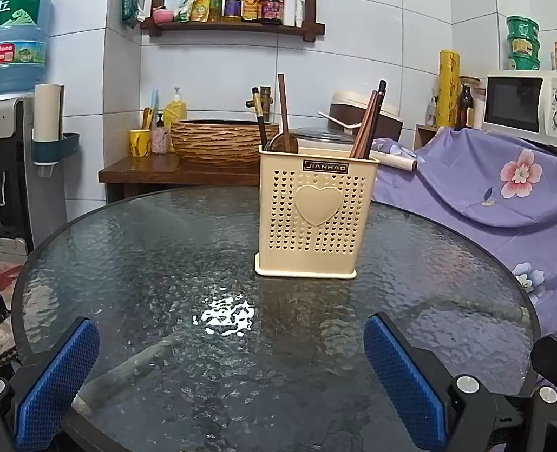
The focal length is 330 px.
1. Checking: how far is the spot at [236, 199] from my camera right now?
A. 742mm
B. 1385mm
A
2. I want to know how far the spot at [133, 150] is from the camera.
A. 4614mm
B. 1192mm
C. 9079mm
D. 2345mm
B
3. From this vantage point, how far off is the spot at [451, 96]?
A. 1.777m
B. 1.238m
B
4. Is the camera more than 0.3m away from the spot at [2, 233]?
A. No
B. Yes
B
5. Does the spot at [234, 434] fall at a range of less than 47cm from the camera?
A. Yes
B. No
A
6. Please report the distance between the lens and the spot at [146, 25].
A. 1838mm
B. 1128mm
B
